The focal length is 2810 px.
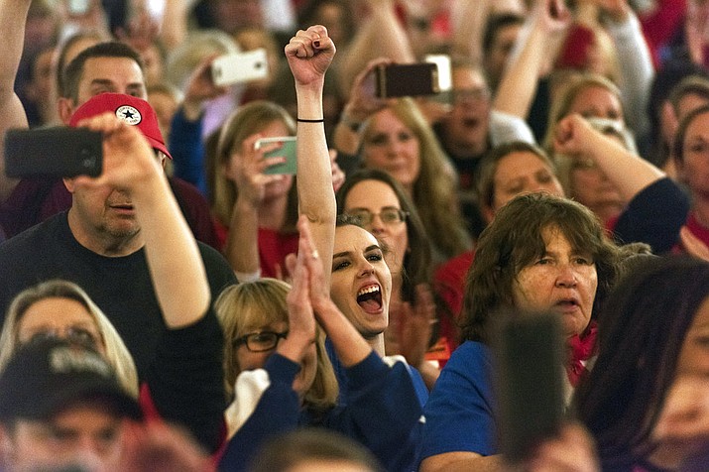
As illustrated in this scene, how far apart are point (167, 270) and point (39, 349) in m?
0.28

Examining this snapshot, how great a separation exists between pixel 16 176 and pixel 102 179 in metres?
0.23

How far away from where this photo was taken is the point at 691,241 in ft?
29.6

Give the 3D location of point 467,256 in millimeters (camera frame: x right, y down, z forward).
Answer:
(367, 66, 9133)

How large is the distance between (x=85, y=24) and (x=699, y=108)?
3.47 meters

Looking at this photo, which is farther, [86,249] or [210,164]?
[210,164]

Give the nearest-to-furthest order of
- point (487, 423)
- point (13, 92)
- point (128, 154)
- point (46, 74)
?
point (128, 154) → point (487, 423) → point (13, 92) → point (46, 74)

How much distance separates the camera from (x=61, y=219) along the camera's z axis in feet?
23.1

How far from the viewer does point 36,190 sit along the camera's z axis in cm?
803

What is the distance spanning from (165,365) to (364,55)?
703 centimetres

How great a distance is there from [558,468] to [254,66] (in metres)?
5.80

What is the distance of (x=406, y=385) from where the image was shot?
589 cm

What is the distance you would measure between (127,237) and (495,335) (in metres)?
2.30

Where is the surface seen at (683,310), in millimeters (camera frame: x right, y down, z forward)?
(633, 144, 5414)

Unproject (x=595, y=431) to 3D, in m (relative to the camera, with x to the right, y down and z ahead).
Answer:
(0.47, 0.38, 5.48)

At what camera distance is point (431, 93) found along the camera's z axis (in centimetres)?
947

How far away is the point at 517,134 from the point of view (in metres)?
11.2

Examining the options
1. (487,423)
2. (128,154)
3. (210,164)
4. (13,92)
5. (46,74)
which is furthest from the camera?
(46,74)

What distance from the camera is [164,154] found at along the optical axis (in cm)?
714

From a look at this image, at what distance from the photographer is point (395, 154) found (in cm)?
1041

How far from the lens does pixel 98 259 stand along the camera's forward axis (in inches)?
272

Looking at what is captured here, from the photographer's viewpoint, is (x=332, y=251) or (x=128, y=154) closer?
(x=128, y=154)

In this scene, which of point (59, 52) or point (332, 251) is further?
point (59, 52)
